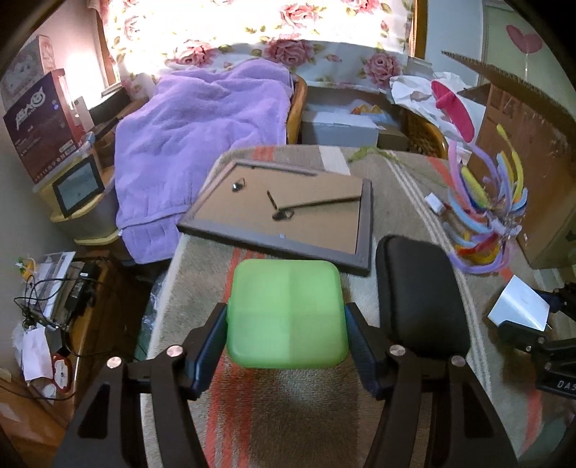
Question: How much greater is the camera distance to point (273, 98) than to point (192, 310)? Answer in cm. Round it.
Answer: The depth of point (273, 98) exceeds that of point (192, 310) by 36 cm.

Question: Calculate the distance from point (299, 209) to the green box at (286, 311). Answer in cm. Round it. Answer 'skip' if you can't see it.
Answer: The direct distance between point (299, 209) and the green box at (286, 311) works out to 12 cm.

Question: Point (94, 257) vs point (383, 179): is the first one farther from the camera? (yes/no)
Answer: yes

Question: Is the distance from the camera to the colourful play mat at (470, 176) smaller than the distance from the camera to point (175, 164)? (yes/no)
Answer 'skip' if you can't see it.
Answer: skip

